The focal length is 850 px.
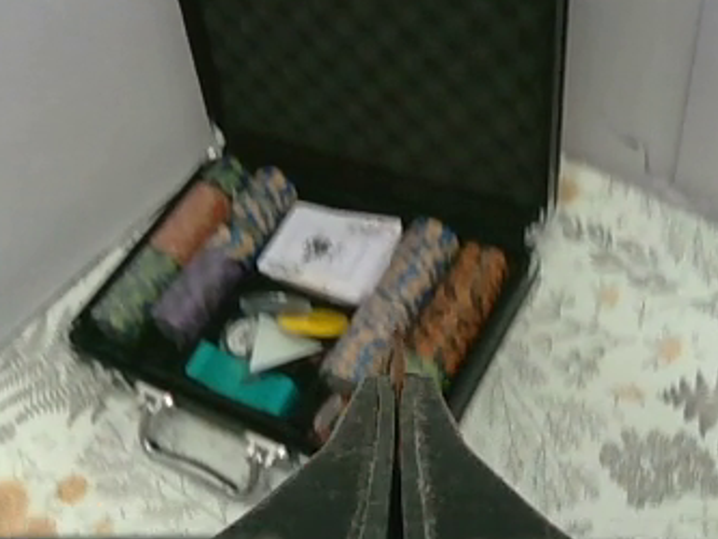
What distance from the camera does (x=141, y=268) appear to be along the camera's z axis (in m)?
0.644

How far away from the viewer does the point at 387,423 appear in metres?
0.116

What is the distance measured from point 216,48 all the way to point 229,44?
14 millimetres

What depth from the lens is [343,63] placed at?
609mm

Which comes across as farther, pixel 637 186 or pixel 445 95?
pixel 637 186

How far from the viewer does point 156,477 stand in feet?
1.910

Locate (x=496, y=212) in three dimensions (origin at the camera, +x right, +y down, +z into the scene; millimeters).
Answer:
(98, -41, 599)

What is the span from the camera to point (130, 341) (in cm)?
62.1

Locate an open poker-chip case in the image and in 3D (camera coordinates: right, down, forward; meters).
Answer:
[365, 20], at (0.005, -0.167, 0.574)

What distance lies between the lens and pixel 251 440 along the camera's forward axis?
544 millimetres

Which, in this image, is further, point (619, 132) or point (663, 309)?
point (619, 132)

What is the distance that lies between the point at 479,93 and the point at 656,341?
20.3cm

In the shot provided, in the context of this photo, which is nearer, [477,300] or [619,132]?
[477,300]

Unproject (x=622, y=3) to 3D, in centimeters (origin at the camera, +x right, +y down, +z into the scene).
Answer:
(17.3, -17.5, 55.0)

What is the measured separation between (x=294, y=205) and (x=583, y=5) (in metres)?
0.260

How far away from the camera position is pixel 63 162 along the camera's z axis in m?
0.716

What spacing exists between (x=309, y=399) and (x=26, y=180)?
0.314 meters

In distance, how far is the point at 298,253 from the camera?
25.05 inches
